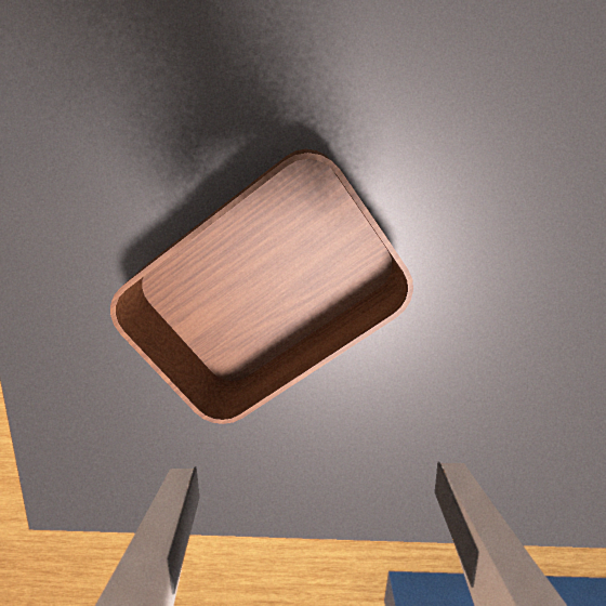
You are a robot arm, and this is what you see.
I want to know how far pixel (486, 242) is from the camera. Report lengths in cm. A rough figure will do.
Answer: 33
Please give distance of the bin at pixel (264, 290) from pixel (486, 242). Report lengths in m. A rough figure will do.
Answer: 0.16
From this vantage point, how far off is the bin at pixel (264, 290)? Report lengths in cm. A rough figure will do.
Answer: 34
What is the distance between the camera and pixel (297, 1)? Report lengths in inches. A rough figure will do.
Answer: 11
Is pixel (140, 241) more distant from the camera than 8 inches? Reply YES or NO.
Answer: YES
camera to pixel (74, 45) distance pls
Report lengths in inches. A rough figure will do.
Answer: 11
